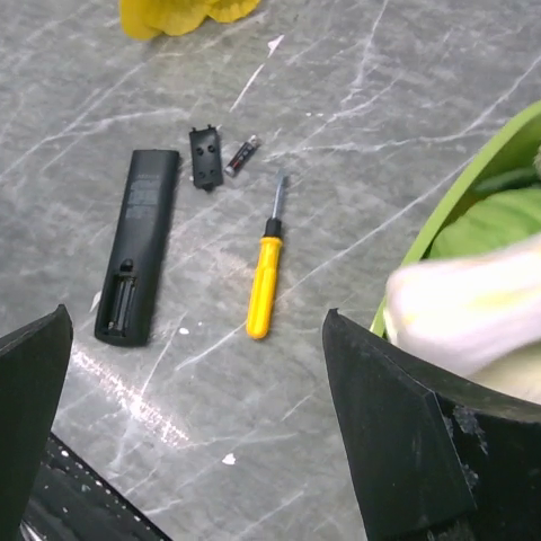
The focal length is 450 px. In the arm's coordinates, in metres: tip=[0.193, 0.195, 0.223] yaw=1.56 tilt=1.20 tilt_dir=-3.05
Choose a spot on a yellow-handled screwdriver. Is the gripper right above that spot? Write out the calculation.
Yellow-handled screwdriver: pixel (265, 276)
Going straight down, the gripper lands at: (274, 372)
Offset right in the picture ≈ -0.003 m
Offset up in the picture ≈ 0.074 m
Picture right, in the arm's axes = (cos(yaw), sin(yaw)) = (cos(1.56), sin(1.56)) = (0.011, 1.000)
Picture up, in the arm's axes = (-sin(yaw), cos(yaw)) = (-1.000, 0.011)
Move = offset right × picture right + offset up × picture up = -0.003 × (0.011, 1.000) + 0.074 × (-1.000, 0.011) = (-0.074, -0.002) m
Target = tip + move = (0.193, 0.195) + (-0.074, -0.002) = (0.119, 0.193) m
Distance to move = √((-0.074)² + (-0.002)²) = 0.074 m
Lined up (within 0.02 m)? 0.074 ≥ 0.02, so no
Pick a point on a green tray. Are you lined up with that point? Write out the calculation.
Green tray: pixel (470, 183)
Going straight down, the gripper lands at: (274, 372)
Offset right in the picture ≈ 0.138 m
Offset up in the picture ≈ 0.108 m
Picture right, in the arm's axes = (cos(yaw), sin(yaw)) = (cos(1.56), sin(1.56)) = (0.011, 1.000)
Picture up, in the arm's axes = (-sin(yaw), cos(yaw)) = (-1.000, 0.011)
Move = offset right × picture right + offset up × picture up = 0.138 × (0.011, 1.000) + 0.108 × (-1.000, 0.011) = (-0.106, 0.139) m
Target = tip + move = (0.193, 0.195) + (-0.106, 0.139) = (0.087, 0.334) m
Distance to move = √((-0.106)² + 0.139²) = 0.175 m
Lined up (within 0.02 m)? 0.175 ≥ 0.02, so no
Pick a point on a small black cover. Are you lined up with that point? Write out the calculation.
Small black cover: pixel (205, 156)
Going straight down, the gripper lands at: (274, 372)
Offset right in the picture ≈ -0.055 m
Offset up in the picture ≈ 0.198 m
Picture right, in the arm's axes = (cos(yaw), sin(yaw)) = (cos(1.56), sin(1.56)) = (0.011, 1.000)
Picture up, in the arm's axes = (-sin(yaw), cos(yaw)) = (-1.000, 0.011)
Move = offset right × picture right + offset up × picture up = -0.055 × (0.011, 1.000) + 0.198 × (-1.000, 0.011) = (-0.199, -0.053) m
Target = tip + move = (0.193, 0.195) + (-0.199, -0.053) = (-0.006, 0.142) m
Distance to move = √((-0.199)² + (-0.053)²) = 0.206 m
Lined up (within 0.02 m)? 0.206 ≥ 0.02, so no
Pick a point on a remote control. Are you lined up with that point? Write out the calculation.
Remote control: pixel (138, 247)
Going straight down, the gripper lands at: (274, 372)
Offset right in the picture ≈ -0.111 m
Offset up in the picture ≈ 0.107 m
Picture right, in the arm's axes = (cos(yaw), sin(yaw)) = (cos(1.56), sin(1.56)) = (0.011, 1.000)
Picture up, in the arm's axes = (-sin(yaw), cos(yaw)) = (-1.000, 0.011)
Move = offset right × picture right + offset up × picture up = -0.111 × (0.011, 1.000) + 0.107 × (-1.000, 0.011) = (-0.108, -0.110) m
Target = tip + move = (0.193, 0.195) + (-0.108, -0.110) = (0.085, 0.085) m
Distance to move = √((-0.108)² + (-0.110)²) = 0.154 m
Lined up (within 0.02 m)? 0.154 ≥ 0.02, so no
